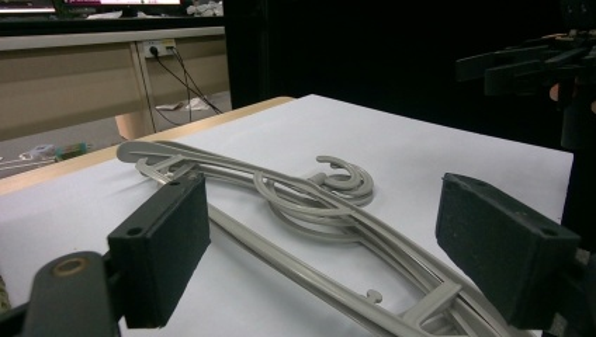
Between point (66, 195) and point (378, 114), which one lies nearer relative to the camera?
point (66, 195)

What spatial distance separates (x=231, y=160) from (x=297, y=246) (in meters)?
0.145

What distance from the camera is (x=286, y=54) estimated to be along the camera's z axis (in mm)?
1466

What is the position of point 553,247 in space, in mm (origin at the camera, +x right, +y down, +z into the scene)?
(54, 17, 65)

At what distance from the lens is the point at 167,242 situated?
0.073 meters

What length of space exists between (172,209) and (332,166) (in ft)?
1.145

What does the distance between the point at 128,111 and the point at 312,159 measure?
1499mm

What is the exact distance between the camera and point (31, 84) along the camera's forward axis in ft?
4.320

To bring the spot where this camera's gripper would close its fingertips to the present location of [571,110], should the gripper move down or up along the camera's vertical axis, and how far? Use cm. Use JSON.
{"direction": "up", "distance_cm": 6.7}

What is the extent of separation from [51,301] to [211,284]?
0.701 ft

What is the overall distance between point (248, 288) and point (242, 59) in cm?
147.7

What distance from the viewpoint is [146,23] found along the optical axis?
1387 mm

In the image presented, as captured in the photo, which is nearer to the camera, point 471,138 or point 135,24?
point 471,138

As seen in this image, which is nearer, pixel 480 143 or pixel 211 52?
pixel 480 143

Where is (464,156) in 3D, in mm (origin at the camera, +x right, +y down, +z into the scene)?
(253, -19, 462)

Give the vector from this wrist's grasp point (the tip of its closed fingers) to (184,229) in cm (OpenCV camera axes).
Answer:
(-4.0, 0.9, -3.1)

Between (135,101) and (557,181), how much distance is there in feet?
5.676

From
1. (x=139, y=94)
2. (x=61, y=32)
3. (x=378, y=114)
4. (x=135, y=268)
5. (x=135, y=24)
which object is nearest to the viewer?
(x=135, y=268)

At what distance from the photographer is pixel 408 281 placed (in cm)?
25.8

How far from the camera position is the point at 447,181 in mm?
96

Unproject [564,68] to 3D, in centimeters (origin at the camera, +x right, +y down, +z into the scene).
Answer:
(21.9, -8.3, 25.0)

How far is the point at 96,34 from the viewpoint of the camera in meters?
1.289

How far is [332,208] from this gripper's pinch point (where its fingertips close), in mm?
197

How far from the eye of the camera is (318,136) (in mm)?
521

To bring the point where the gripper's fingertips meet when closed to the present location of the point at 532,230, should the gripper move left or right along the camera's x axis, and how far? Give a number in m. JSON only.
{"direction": "right", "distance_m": 0.042}

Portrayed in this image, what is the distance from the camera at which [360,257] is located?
0.281 meters

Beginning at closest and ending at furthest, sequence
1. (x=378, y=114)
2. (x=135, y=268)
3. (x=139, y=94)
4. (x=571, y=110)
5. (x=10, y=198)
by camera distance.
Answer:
(x=135, y=268) < (x=571, y=110) < (x=10, y=198) < (x=378, y=114) < (x=139, y=94)
